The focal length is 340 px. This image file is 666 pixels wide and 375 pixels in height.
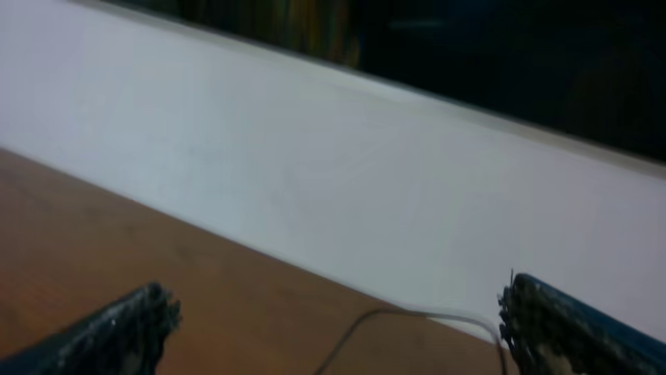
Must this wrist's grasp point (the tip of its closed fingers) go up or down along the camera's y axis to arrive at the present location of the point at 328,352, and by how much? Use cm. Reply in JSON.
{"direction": "down", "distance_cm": 18.1}

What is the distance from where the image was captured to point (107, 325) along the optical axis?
0.071m

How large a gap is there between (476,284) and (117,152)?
75.7 cm

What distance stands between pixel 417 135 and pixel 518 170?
0.174 metres

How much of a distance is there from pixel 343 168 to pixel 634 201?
18.44 inches

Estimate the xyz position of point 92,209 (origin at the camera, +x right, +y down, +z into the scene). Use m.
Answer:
(-0.438, 0.045, 0.617)

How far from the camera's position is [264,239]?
0.669 meters

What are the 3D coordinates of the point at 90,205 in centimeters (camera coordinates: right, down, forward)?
(-45.3, 3.8, 63.2)

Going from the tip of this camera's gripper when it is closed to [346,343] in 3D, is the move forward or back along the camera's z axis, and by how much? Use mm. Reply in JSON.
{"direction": "forward", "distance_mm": 367}

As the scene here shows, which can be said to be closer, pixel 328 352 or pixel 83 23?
pixel 328 352

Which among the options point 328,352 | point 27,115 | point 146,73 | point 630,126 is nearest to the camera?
point 328,352

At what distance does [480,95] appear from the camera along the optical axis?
56.5cm

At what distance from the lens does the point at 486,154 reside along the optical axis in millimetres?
562

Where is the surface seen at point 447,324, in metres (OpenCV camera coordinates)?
(0.203, 0.238, 0.577)

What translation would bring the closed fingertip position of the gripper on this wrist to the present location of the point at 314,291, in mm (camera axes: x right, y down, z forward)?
(-25, 141, 470)

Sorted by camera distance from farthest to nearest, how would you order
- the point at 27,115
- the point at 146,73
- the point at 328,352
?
the point at 27,115 → the point at 146,73 → the point at 328,352

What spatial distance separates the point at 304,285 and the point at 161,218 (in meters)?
0.319

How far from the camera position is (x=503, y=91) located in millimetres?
557

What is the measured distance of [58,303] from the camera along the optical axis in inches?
15.32

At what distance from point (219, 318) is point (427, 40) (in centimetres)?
53.6

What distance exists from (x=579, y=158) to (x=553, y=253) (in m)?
0.163

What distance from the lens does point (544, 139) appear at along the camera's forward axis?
0.545 metres

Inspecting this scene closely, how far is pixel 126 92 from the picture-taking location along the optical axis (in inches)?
26.40

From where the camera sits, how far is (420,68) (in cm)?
57.7

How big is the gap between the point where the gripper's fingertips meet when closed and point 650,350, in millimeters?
66

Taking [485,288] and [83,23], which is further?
[83,23]
